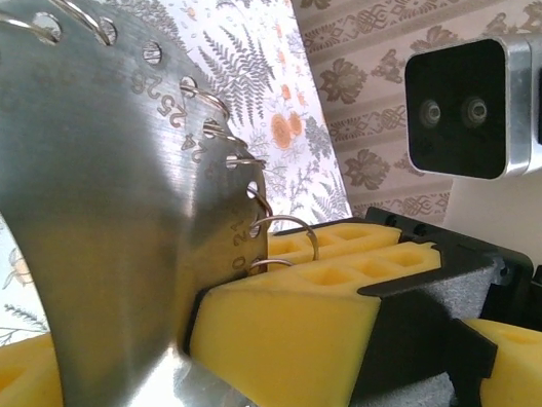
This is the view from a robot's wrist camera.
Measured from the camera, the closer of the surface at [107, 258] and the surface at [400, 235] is the surface at [107, 258].
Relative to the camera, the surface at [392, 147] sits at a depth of 23.4 inches.
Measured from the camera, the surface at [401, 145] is 23.1 inches away.
